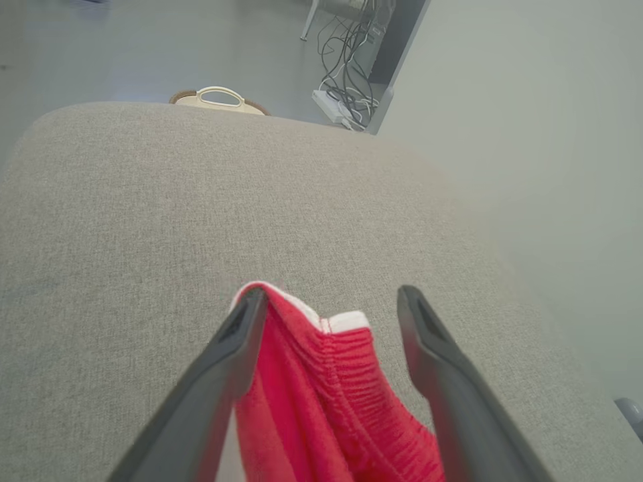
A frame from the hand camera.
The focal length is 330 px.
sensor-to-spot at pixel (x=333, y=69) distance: 1575 mm
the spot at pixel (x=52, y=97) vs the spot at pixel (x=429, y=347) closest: the spot at pixel (x=429, y=347)
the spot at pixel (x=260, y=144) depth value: 358 mm
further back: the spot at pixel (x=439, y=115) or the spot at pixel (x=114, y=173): the spot at pixel (x=439, y=115)
